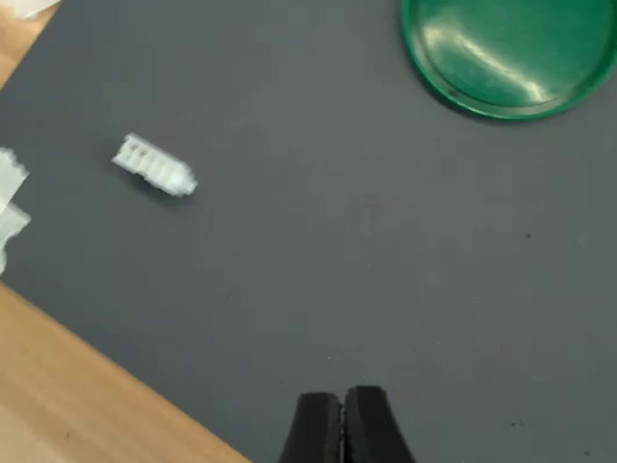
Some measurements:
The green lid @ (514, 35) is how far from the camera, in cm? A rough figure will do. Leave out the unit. 29
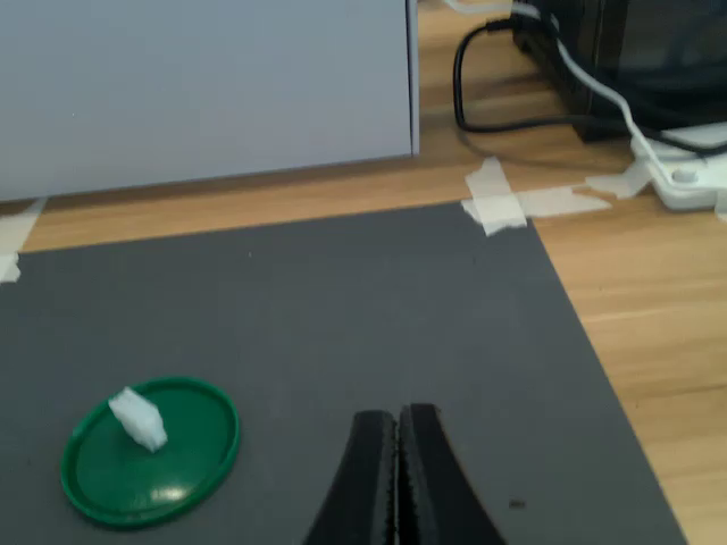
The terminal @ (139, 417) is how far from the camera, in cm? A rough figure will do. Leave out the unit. 35
